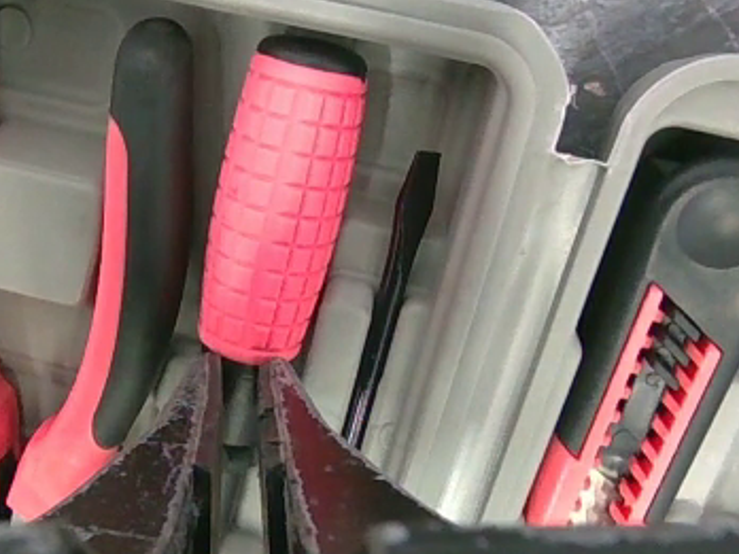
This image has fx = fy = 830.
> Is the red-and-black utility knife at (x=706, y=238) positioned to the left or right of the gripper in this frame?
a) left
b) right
b
